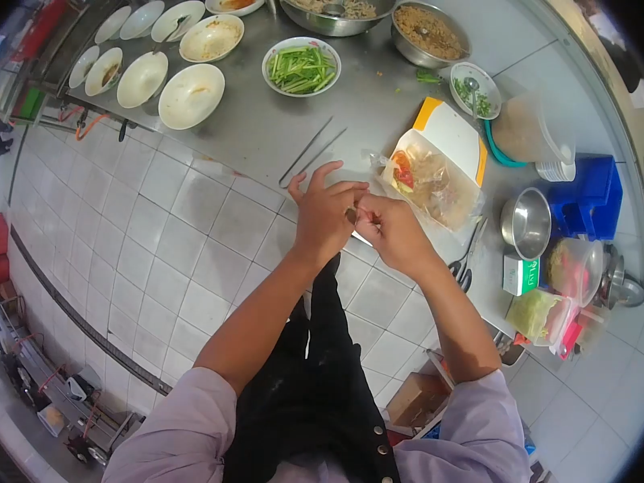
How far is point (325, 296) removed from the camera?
1.18 m

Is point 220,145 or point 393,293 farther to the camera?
point 393,293

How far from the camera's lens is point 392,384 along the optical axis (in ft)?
4.79

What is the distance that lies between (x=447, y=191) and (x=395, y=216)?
20.6cm

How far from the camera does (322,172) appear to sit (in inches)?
15.37

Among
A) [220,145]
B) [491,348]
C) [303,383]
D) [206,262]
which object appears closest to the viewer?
[491,348]

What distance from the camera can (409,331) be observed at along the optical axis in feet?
4.71

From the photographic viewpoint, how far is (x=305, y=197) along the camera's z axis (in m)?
0.40

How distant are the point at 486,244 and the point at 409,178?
283 millimetres

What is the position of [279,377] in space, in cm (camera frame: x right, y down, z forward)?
(-11.7, 38.1, 61.5)

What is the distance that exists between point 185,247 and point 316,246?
1.26 m

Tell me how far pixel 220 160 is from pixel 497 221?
67.2cm

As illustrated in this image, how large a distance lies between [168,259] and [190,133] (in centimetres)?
116.9

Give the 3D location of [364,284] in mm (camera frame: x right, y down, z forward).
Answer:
(239, 240, 1377)

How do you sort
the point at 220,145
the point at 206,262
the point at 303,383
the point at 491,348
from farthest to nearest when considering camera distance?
1. the point at 206,262
2. the point at 303,383
3. the point at 220,145
4. the point at 491,348

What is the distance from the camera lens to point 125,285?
1.37 metres

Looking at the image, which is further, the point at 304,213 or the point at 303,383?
the point at 303,383

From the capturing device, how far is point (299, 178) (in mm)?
407

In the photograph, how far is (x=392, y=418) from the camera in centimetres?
140.7

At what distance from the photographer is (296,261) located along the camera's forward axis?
0.37m

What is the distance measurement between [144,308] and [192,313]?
42.7 cm

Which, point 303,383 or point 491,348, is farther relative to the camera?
point 303,383

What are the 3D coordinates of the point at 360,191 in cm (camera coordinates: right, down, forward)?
(6.3, -8.2, 40.2)
